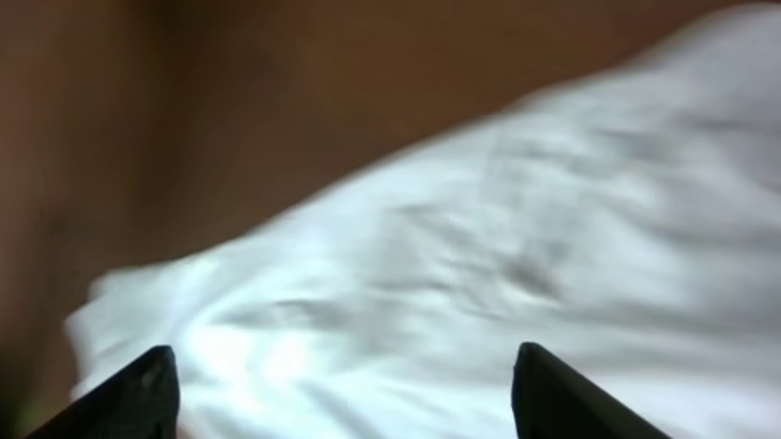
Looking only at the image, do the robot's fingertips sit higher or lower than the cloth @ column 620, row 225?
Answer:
lower
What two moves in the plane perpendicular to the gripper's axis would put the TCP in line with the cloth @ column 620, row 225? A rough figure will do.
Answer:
right 0.15 meters / down 0.06 meters
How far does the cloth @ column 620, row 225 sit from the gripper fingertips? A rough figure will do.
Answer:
0.24 meters
